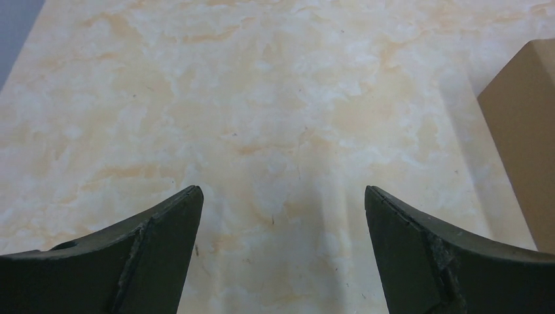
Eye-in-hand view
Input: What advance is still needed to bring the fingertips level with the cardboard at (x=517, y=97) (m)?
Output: Looks like 0.068 m.
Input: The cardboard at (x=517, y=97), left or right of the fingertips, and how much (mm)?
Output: About 156 mm right.
